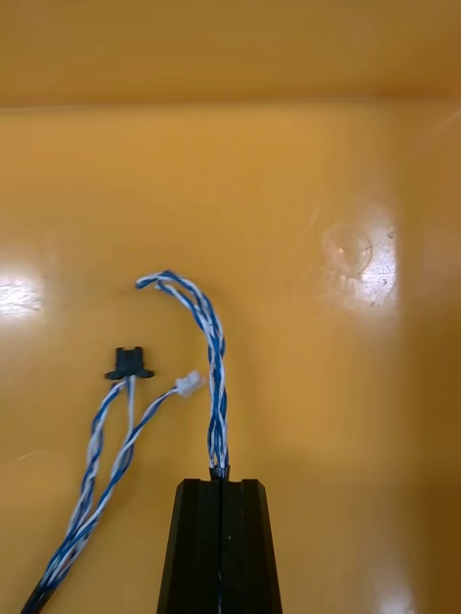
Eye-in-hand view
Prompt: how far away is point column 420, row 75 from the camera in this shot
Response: 5.0 in

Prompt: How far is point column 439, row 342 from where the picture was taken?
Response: 5.1 in

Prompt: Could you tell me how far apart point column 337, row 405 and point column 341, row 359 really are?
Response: 0.6 in

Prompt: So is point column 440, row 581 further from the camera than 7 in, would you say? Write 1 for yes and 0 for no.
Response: 0

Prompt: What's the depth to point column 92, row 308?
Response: 5.0 in

